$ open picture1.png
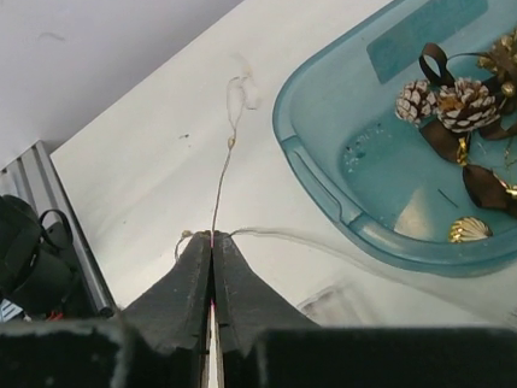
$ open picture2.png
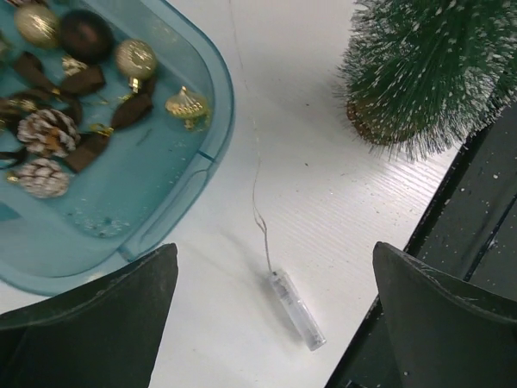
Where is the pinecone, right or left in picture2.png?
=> left
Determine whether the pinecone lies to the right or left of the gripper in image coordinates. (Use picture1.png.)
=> right
